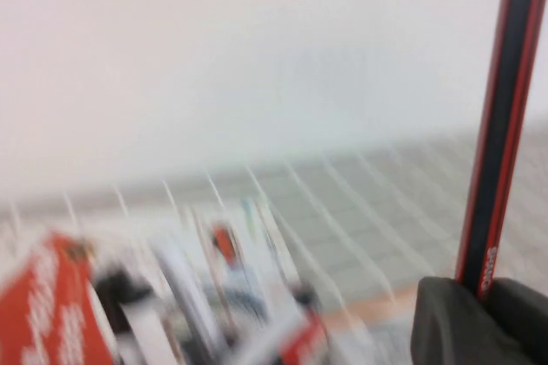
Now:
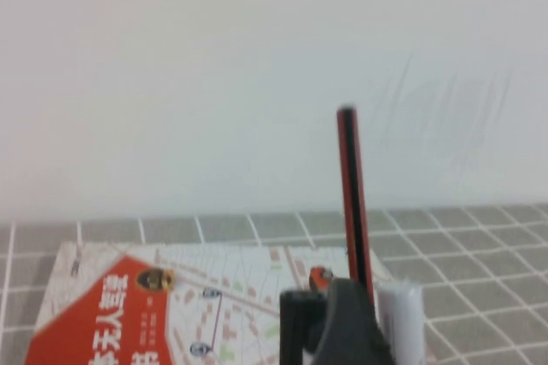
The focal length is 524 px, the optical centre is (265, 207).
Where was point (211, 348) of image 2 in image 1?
hidden
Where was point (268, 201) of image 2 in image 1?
[178, 165]
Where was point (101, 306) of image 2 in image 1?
[34, 273]
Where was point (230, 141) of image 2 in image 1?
[132, 119]
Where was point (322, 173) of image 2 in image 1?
[222, 135]
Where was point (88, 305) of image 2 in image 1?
[23, 274]
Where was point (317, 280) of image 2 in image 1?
[218, 229]
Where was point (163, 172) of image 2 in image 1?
[77, 153]
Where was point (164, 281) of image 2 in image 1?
[87, 246]
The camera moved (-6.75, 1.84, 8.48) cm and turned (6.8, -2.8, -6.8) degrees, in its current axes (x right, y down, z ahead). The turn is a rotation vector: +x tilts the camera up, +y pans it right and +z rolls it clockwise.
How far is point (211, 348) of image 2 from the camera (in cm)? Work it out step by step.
In image 1: hidden, so can't triangulate
Depth ~ 32.3 cm
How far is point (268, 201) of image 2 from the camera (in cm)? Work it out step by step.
In image 1: (178, 165)
Lens distortion: small
Corrected for the turn = (178, 165) rotated by (-6.8, 2.8, 6.8) degrees = (206, 219)
Shift in x = 206 - 268 = -62 px
Pixels from centre = 206 - 265 = -59 px
Depth = (focal length * move right - pixels from centre * move ahead) / shift = (524 * (-6.75) - (-59) * 8.48) / (-62) = (-3537 - (-500.32)) / (-62) = -3036.68 / (-62) = 49.0 cm
